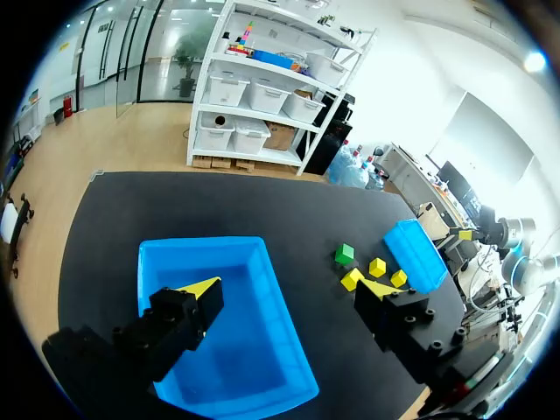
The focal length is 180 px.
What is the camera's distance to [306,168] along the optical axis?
1960mm

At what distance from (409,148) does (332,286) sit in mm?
3539

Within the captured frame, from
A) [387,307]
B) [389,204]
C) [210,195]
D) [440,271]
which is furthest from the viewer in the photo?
[389,204]

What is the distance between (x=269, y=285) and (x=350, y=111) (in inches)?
75.88

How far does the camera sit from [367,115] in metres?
2.120

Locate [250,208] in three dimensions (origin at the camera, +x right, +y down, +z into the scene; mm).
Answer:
(-78, -11, 375)

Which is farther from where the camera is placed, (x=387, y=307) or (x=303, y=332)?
(x=303, y=332)

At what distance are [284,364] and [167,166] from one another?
5.343 ft

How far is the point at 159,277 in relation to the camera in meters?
0.211

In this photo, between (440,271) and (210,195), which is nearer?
(210,195)

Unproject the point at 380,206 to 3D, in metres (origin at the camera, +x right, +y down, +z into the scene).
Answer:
(0.348, -0.030, 0.640)

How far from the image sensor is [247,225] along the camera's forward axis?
345 mm

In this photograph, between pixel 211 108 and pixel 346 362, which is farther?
pixel 211 108

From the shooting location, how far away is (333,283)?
13.16 inches

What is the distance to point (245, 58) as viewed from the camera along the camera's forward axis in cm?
89.0

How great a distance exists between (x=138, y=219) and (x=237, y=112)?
1.191 m

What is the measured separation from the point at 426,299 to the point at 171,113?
2.825 meters

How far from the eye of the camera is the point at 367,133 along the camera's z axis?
7.723ft

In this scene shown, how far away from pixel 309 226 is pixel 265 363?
295 mm

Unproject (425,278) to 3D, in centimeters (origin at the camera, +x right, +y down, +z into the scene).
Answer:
(36.2, 17.1, 36.4)

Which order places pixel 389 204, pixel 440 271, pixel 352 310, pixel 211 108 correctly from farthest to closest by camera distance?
pixel 211 108 → pixel 389 204 → pixel 440 271 → pixel 352 310

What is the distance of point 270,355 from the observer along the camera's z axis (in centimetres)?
20.4

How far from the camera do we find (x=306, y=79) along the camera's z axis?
112.8cm
